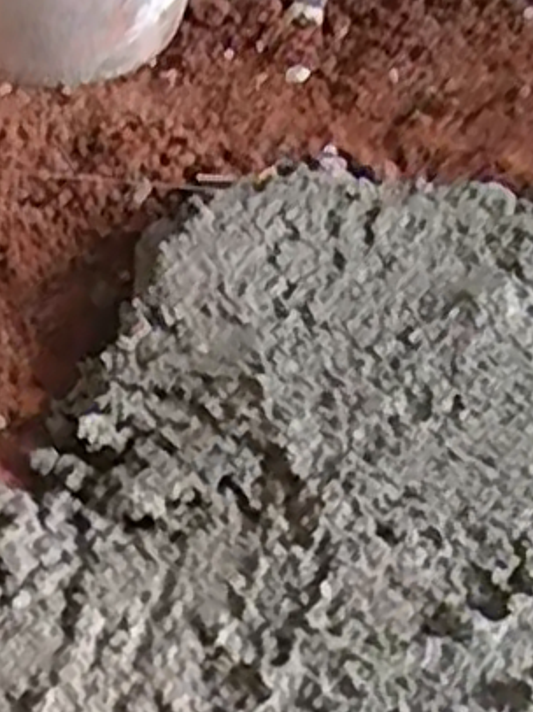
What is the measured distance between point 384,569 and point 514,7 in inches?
20.71

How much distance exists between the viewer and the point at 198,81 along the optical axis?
0.80 metres

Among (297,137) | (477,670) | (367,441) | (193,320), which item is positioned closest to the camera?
(477,670)

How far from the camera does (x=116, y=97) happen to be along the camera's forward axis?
794mm

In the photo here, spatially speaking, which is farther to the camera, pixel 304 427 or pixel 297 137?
pixel 297 137

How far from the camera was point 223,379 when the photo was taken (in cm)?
53.3

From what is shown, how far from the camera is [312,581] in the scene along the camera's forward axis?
45.2cm

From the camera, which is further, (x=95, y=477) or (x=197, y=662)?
(x=95, y=477)

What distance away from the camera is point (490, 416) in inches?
20.16

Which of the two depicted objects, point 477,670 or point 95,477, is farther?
point 95,477

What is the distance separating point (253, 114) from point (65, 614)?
43.0 cm

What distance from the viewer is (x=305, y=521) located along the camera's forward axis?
47.3 centimetres

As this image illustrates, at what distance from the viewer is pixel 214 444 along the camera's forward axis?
512mm

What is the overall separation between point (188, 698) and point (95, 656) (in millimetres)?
40

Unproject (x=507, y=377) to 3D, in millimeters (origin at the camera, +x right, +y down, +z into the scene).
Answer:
(111, 10, 525)

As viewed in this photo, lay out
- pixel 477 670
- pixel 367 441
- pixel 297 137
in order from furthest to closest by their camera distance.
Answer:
pixel 297 137
pixel 367 441
pixel 477 670

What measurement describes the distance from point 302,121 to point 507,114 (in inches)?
5.38

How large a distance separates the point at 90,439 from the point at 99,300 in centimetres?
11.6

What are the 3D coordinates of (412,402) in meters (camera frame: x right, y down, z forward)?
(0.067, 0.021, 0.519)

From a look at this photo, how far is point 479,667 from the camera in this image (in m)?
0.42

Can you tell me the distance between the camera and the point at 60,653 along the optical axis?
1.415 ft

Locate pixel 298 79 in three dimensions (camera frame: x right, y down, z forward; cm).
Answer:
(2.3, -19.5, 79.1)

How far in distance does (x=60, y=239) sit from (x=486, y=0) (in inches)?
15.28
